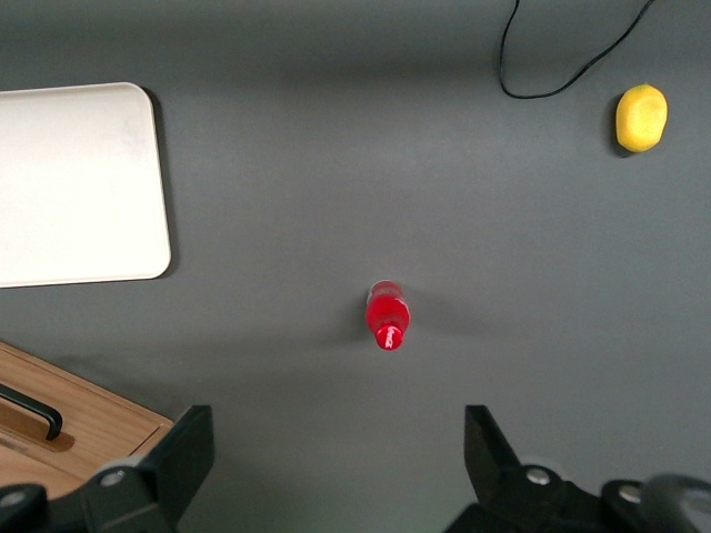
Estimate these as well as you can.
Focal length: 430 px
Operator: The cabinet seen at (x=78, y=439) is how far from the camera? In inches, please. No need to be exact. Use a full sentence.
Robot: From the lens, the cabinet seen at (x=78, y=439) is about 21 in away.
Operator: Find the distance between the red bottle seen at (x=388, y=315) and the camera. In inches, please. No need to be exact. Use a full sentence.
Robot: The distance between the camera and the red bottle seen at (x=388, y=315) comes out to 18 in.
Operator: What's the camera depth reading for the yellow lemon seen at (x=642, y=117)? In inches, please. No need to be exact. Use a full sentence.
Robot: The camera is separated from the yellow lemon seen at (x=642, y=117) by 21 in.
